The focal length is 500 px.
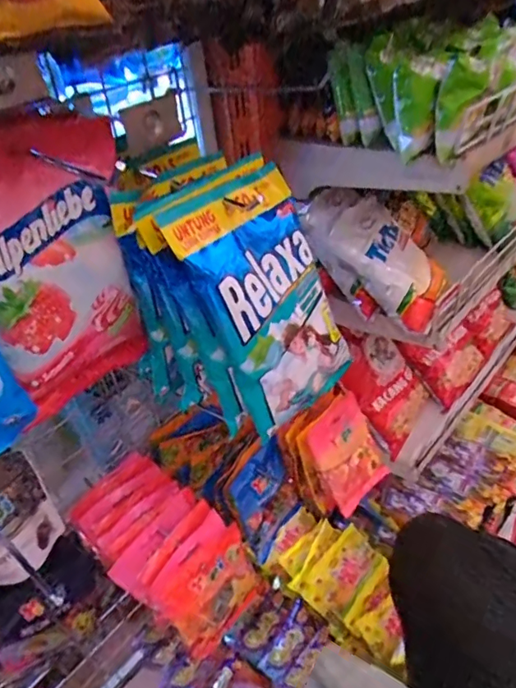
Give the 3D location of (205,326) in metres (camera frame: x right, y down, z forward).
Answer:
(-0.040, -0.013, 0.374)

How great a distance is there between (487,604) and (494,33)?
572mm

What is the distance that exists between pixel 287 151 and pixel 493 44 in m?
0.221

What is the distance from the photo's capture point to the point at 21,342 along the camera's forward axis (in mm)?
341

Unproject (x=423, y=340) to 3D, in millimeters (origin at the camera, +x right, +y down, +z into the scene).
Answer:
(202, -5, 606)

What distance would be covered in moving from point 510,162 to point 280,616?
2.576ft

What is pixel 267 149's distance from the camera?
0.578m

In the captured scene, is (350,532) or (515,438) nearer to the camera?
(350,532)

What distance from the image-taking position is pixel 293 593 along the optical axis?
802 mm

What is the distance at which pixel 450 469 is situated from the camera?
0.976m

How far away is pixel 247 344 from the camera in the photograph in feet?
1.210

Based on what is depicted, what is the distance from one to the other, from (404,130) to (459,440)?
29.76 inches

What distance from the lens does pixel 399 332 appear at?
626mm

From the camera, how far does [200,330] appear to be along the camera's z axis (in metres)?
0.378

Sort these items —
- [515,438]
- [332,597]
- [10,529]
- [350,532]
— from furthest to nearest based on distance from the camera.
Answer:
[515,438]
[350,532]
[332,597]
[10,529]

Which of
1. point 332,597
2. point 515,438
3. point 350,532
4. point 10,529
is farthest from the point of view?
point 515,438

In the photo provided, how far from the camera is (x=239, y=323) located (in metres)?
0.364

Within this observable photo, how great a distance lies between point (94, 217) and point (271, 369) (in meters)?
0.173

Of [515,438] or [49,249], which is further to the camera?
[515,438]

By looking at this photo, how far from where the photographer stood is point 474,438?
105.0 cm

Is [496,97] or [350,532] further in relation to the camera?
[350,532]

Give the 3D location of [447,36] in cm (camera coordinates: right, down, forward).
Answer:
(18.5, -30.0, 48.4)

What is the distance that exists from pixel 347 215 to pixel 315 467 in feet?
1.045
